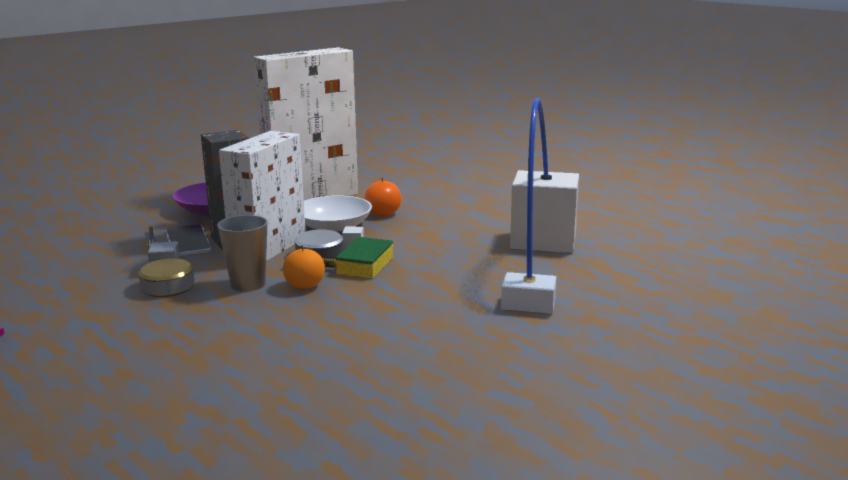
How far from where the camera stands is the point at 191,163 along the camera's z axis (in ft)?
6.882

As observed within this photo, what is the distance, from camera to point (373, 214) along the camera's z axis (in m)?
1.733

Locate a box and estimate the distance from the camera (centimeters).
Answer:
(314, 113), 174.0 centimeters

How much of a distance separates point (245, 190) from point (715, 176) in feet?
3.583

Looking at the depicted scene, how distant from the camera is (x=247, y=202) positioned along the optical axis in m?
1.451

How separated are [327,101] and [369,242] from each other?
396 millimetres

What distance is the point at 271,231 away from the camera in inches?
59.28

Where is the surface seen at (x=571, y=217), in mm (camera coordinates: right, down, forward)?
(257, -39, 1502)

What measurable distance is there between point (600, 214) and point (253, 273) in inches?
28.41

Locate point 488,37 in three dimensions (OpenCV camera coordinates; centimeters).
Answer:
(30.9, -97.1, 413.2)

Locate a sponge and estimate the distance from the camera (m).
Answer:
[364,257], 1.431 m

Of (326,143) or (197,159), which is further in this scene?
(197,159)

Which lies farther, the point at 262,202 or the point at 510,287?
the point at 262,202

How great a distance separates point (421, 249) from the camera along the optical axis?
1551 mm

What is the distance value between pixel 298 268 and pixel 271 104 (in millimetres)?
455

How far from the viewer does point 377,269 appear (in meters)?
1.442

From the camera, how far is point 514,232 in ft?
5.032

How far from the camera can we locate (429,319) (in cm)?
128.5

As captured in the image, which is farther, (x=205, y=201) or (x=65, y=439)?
(x=205, y=201)
